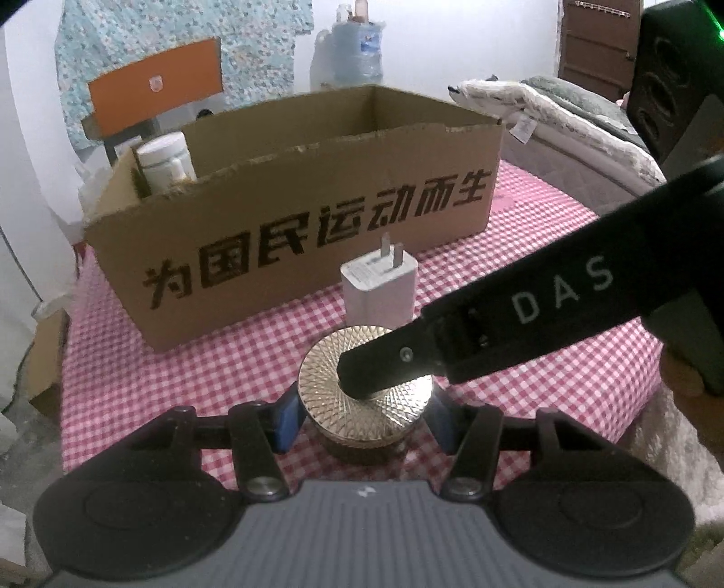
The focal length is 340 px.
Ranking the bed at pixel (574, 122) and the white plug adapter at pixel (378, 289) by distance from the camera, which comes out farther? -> bed
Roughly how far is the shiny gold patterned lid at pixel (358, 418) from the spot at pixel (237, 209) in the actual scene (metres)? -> 0.135
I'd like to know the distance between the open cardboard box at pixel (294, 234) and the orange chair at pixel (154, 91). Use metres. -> 1.025
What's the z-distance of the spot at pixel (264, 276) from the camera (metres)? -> 0.223
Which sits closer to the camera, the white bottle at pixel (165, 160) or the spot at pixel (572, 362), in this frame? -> spot at pixel (572, 362)
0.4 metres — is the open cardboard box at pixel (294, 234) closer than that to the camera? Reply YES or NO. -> YES
